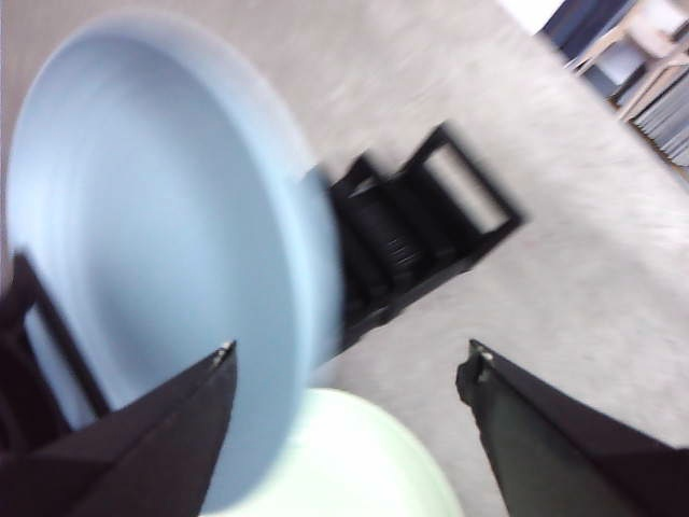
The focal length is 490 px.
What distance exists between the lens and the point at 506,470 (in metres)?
0.107

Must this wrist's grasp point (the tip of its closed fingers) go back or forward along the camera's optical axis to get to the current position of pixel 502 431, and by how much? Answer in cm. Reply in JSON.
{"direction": "back", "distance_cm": 2.5}

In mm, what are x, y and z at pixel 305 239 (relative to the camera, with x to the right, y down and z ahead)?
(-16, -7, 167)

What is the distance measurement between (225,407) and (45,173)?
0.190m

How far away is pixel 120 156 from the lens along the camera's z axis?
0.232 meters

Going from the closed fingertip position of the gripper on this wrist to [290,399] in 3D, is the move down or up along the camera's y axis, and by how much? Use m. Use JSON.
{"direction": "down", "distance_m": 0.023}

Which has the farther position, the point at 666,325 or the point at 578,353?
the point at 666,325

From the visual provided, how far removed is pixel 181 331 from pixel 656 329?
0.527m

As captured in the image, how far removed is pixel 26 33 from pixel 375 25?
408 millimetres

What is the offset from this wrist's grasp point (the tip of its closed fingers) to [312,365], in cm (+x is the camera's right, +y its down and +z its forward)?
(-1.4, 1.1, 4.1)

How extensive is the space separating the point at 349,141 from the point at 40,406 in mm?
352

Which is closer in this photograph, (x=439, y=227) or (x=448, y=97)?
(x=439, y=227)

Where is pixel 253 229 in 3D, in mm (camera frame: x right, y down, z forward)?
(-38, -11, 185)

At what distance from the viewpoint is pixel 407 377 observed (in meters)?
0.373

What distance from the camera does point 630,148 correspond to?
2.628 feet

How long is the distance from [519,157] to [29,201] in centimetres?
54.1

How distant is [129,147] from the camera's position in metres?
0.227

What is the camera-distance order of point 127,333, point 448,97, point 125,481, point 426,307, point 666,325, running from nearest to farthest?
point 125,481, point 127,333, point 426,307, point 666,325, point 448,97

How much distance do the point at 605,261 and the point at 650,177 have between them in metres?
0.292

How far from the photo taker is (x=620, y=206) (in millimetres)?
673

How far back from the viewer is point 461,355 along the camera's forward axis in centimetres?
40.5

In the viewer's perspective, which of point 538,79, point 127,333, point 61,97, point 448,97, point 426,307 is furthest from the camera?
point 538,79

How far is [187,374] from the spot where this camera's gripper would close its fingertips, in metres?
0.043

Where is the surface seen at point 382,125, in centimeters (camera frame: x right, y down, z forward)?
(3.3, -14.7, 53.7)

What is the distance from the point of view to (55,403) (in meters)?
0.255

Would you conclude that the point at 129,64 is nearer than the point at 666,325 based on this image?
Yes

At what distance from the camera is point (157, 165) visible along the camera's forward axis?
222 millimetres
